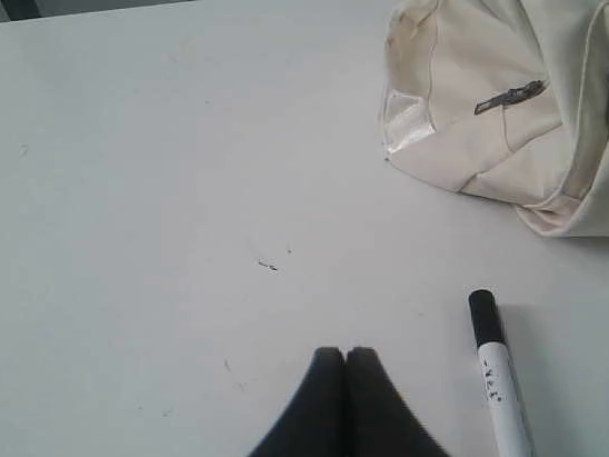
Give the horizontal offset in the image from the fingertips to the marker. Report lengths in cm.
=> right 6.5
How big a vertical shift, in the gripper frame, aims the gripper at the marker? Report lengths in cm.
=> down 7.0
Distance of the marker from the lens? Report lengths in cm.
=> 21.9
